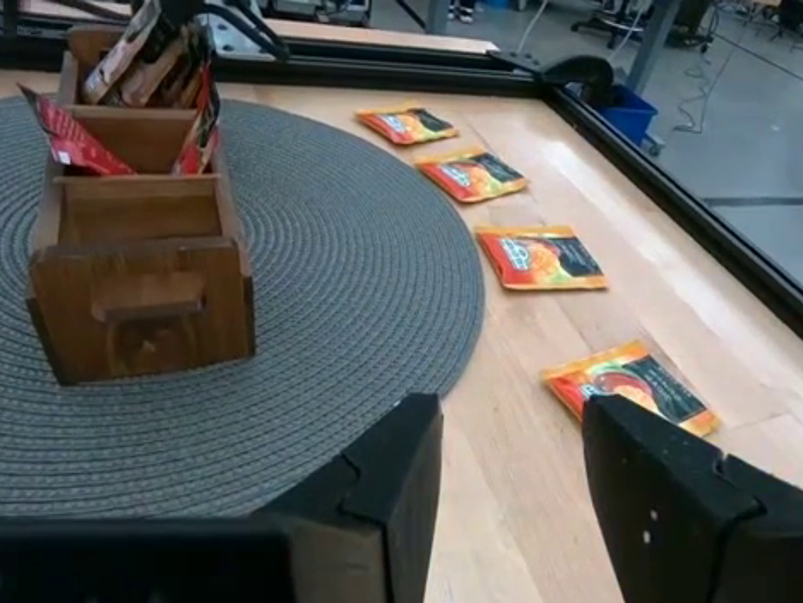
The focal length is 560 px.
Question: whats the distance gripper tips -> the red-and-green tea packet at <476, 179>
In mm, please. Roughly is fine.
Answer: roughly 343 millimetres

